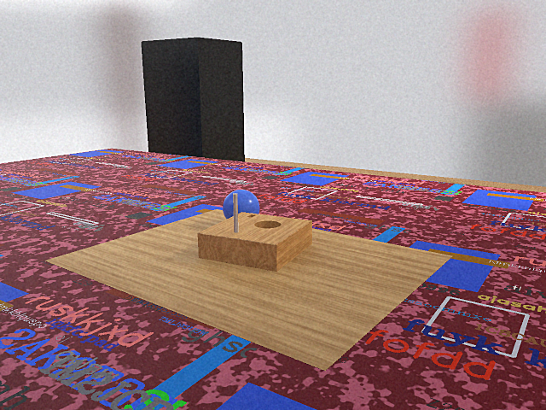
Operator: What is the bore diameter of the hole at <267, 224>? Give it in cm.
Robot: 2.5cm
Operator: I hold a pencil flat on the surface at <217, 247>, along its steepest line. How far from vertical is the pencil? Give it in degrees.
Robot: 0 deg
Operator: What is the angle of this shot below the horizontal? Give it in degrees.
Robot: 14 deg
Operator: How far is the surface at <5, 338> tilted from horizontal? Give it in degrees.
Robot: 0 deg
